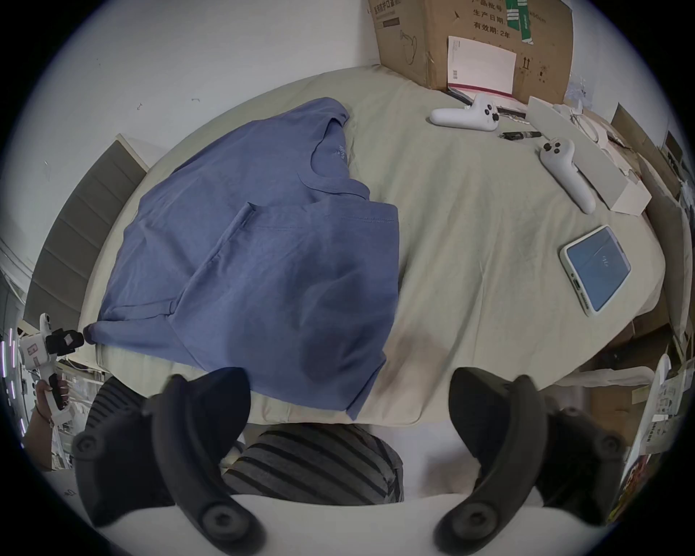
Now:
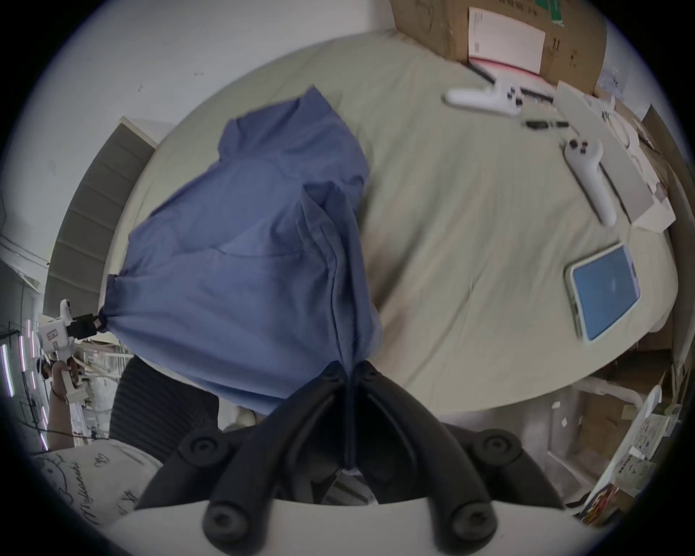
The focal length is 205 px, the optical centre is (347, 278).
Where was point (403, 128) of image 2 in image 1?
[394, 144]
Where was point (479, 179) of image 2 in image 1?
[469, 183]
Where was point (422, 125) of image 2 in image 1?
[411, 141]
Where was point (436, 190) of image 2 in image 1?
[430, 193]
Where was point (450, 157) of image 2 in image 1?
[439, 166]
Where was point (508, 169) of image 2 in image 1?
[494, 173]
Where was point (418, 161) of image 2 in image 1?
[410, 170]
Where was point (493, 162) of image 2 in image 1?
[480, 168]
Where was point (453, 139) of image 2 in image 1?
[441, 152]
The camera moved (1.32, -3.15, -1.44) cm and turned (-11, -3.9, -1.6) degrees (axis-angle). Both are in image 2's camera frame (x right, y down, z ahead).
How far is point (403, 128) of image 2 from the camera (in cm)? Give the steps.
In image 1: (394, 144)
Lens distortion: too large to triangulate
Depth ≈ 20.2 cm
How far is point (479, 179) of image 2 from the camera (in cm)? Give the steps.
In image 1: (469, 183)
Lens distortion: too large to triangulate
Depth ≈ 16.4 cm
